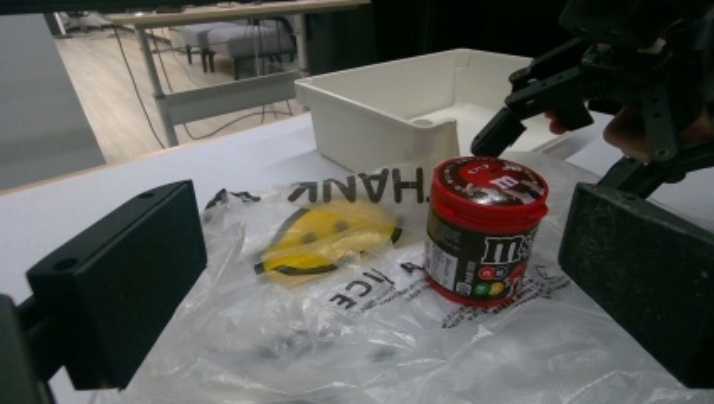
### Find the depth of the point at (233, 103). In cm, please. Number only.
160.2

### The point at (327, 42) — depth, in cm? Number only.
202.4

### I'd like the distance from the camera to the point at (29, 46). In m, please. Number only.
1.126

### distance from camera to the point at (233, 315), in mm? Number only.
210

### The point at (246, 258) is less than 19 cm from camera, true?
Nope

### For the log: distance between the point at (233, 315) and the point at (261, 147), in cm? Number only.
27.6

